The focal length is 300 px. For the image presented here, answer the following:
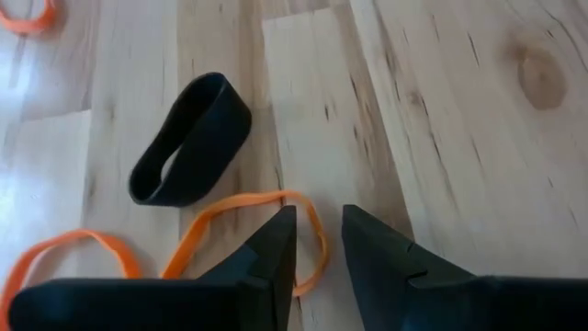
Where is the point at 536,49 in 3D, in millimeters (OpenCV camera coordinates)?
(100, -49, 123)

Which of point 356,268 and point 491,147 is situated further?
point 491,147

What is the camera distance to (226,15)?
150 mm

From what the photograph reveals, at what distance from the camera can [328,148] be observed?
12.1cm

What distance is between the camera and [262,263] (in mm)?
63

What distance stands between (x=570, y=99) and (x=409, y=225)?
8.1 cm

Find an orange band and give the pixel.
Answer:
[241, 213]

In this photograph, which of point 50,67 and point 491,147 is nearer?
point 491,147

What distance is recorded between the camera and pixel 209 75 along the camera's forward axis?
0.114 m

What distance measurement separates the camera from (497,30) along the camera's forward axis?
0.419ft

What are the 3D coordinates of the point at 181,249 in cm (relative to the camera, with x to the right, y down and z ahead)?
(-4.3, 3.1, 11.2)

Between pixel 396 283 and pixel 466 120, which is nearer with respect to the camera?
pixel 396 283

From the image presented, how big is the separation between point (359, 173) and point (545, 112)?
0.075 m

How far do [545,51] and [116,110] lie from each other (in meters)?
0.190

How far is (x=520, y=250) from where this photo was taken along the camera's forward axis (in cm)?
10.0

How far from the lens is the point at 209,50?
14.4 centimetres

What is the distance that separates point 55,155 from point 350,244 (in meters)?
0.139

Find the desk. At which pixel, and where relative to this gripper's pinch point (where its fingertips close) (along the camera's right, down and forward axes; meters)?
(459, 137), offset (0.054, -0.031, 0.006)

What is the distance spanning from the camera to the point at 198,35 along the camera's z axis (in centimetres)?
14.8

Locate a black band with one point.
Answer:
(190,137)
